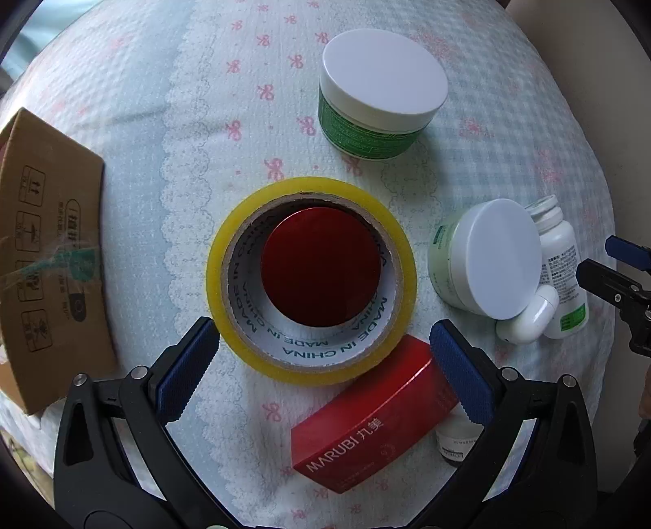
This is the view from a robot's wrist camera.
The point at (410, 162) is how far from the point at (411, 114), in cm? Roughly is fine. I get 5 cm.
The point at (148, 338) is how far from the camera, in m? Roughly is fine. 0.13 m.
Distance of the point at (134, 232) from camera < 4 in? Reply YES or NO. NO
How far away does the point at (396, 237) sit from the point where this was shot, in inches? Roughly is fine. That's 4 in.
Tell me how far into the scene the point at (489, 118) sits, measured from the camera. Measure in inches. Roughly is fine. Close to 6 in.
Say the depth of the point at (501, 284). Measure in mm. 111 mm from the camera.
